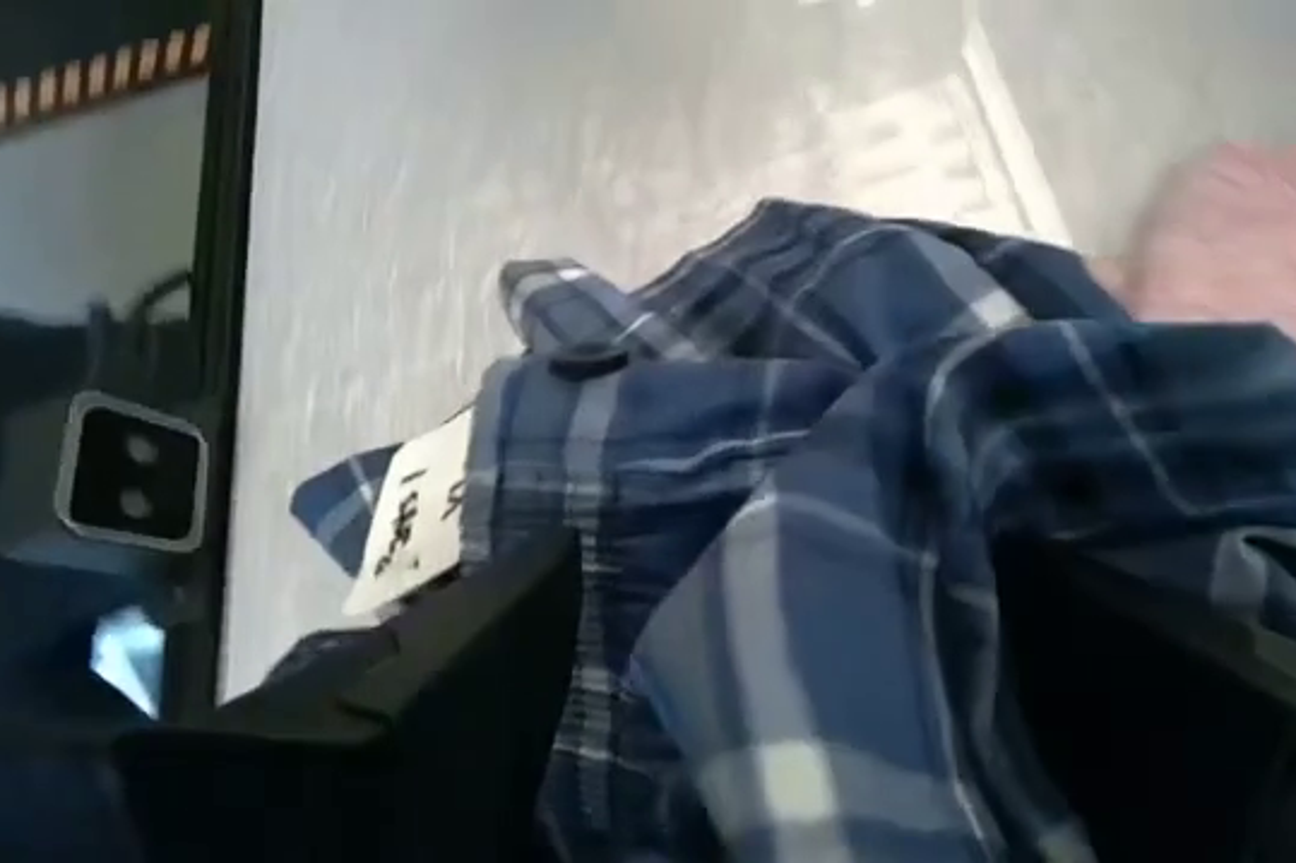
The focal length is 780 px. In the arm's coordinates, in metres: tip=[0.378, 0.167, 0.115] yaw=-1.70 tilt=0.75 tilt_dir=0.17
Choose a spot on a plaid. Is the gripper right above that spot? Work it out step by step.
Plaid: pixel (888, 400)
Where the gripper would land: (802, 567)
Error right in the picture ~ 0.015 m
Error up in the picture ~ 0.016 m
Picture right, in the arm's axes = (cos(yaw), sin(yaw)) = (cos(-1.70), sin(-1.70)) = (-0.129, -0.992)
Picture up, in the arm's axes = (-sin(yaw), cos(yaw)) = (0.992, -0.129)
Move = error right * picture right + error up * picture up = 0.015 * (-0.129, -0.992) + 0.016 * (0.992, -0.129) = (0.014, -0.017) m
Goal = tip + move = (0.378, 0.167) + (0.014, -0.017) = (0.392, 0.150) m
Length of the move = sqrt(0.014**2 + (-0.017)**2) = 0.022 m
Lined up (within 0.02 m)? 0.022 >= 0.02, so no
